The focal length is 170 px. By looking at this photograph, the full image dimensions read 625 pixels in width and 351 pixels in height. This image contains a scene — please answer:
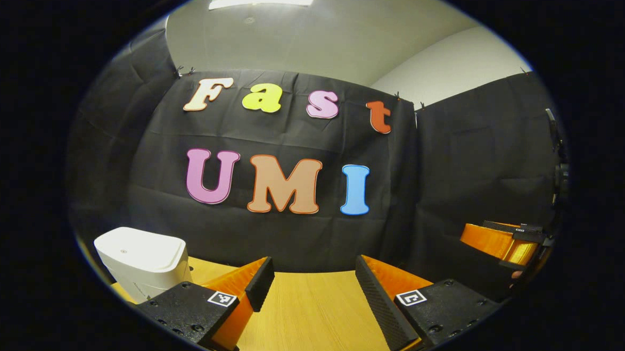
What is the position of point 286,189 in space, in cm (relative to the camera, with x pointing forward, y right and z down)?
(77.2, -12.0, 7.4)

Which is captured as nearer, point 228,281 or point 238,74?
point 228,281

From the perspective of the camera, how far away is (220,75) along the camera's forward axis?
787 millimetres

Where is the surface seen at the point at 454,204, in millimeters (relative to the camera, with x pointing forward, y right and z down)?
(598, 695, 160)

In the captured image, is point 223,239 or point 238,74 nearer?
point 223,239

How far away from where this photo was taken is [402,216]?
0.778 metres

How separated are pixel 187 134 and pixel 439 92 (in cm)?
160.2

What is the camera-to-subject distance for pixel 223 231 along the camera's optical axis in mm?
690

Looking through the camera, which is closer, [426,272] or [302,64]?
[426,272]

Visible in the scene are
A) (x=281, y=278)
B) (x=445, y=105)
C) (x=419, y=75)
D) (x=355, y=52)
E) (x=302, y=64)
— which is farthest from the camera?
(x=302, y=64)

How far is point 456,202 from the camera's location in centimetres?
59.2

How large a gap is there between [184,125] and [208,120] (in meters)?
0.162

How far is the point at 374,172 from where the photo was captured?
2.720 feet

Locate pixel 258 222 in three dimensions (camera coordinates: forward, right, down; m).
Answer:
(0.734, -0.252, 0.247)

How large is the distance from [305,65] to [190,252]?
2.232 m

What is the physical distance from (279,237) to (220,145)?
588 millimetres

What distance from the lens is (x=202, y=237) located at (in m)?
0.658

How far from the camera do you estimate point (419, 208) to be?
75.9cm

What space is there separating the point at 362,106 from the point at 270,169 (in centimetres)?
66.1

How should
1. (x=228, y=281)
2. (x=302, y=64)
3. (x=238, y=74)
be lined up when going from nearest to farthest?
(x=228, y=281) < (x=238, y=74) < (x=302, y=64)

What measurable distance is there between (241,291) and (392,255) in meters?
0.906

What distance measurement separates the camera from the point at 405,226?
769mm

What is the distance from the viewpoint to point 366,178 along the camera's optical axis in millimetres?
824
